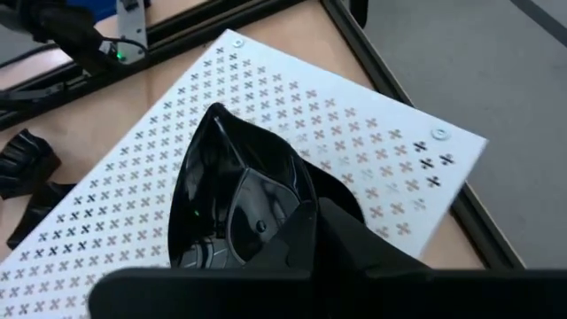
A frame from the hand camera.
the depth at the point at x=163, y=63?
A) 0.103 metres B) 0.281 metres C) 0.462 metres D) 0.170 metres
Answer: C
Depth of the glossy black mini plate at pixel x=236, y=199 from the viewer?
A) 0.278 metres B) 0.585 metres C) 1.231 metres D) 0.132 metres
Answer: D
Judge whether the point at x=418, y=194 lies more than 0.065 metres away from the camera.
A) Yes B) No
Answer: A
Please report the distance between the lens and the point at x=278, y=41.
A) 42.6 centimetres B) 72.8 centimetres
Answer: A
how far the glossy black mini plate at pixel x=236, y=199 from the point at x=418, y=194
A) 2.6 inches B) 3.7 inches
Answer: B
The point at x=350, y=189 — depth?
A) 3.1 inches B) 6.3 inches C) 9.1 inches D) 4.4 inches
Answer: B
